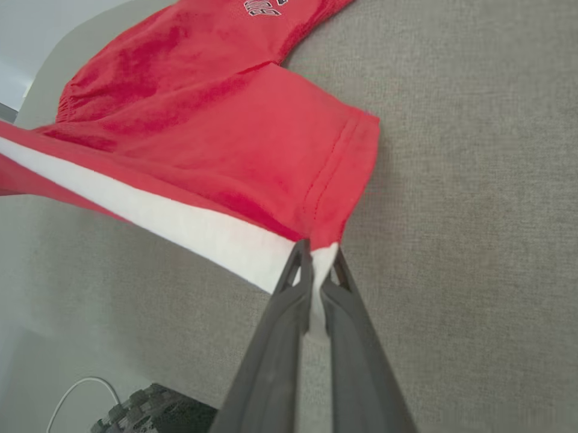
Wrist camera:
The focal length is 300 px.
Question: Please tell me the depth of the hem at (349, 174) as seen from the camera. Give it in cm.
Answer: 17.6

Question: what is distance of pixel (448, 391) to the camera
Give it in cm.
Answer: 14.1

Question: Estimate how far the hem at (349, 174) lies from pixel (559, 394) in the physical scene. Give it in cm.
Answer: 15.9

